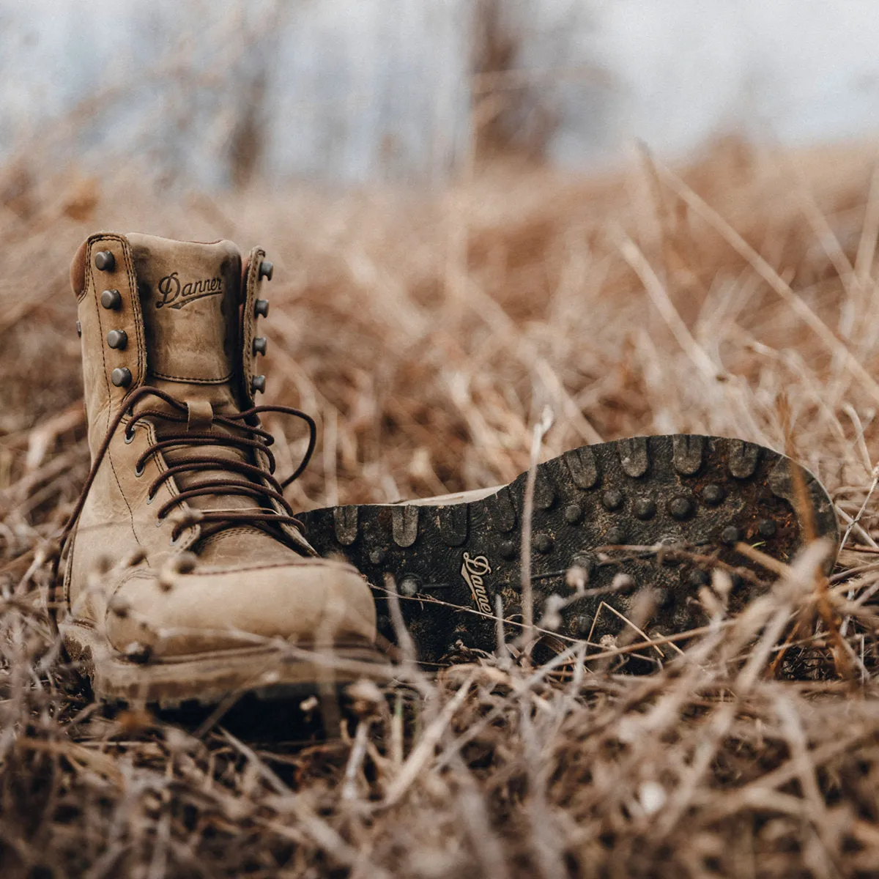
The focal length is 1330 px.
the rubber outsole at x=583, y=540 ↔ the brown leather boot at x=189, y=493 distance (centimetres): 19.0
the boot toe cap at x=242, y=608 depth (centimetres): 54.3
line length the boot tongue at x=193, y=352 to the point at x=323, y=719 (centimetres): 20.4
